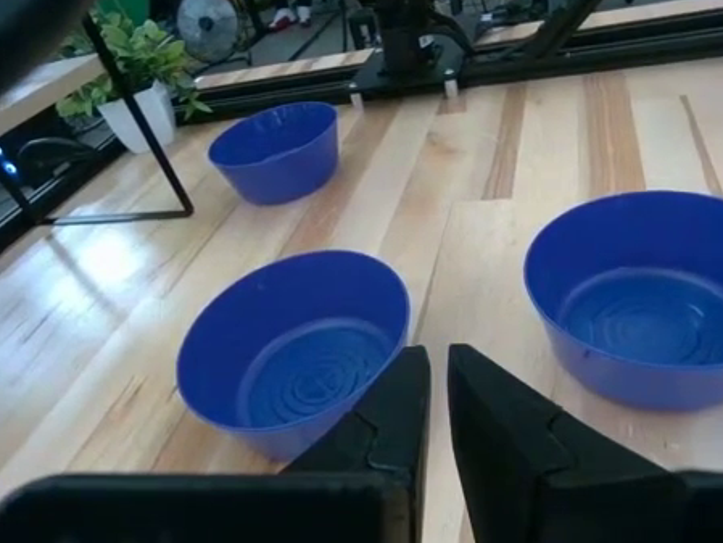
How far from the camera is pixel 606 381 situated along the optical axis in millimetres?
222

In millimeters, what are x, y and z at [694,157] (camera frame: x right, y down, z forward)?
(247, -85, 371)

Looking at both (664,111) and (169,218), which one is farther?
(169,218)

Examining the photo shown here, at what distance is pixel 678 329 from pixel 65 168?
669 mm

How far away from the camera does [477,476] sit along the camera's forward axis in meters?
0.08

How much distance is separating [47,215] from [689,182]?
63.1 cm

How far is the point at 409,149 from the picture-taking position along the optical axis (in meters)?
0.50

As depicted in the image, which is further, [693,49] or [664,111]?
[693,49]

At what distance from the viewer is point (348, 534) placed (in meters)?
0.04

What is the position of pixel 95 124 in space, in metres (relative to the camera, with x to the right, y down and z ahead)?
(-0.348, -0.193, 0.708)

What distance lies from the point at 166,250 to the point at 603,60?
0.46 metres

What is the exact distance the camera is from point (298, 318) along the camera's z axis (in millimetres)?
328

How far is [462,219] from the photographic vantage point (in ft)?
1.27

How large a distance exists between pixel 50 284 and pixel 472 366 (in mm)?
485

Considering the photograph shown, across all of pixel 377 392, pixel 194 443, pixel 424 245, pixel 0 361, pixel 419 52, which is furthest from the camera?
pixel 419 52

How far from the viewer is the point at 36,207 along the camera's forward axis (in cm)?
59.4

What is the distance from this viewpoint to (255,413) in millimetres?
293

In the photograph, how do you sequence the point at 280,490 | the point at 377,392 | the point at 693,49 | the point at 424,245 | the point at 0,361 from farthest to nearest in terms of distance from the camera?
the point at 693,49 → the point at 0,361 → the point at 424,245 → the point at 377,392 → the point at 280,490

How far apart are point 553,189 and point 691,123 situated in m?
0.14

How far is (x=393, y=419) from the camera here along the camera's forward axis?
0.232 ft

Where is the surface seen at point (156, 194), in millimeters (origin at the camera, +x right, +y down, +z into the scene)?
(-216, -82, 568)

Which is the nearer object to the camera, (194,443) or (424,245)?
(194,443)

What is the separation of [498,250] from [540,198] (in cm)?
6.5
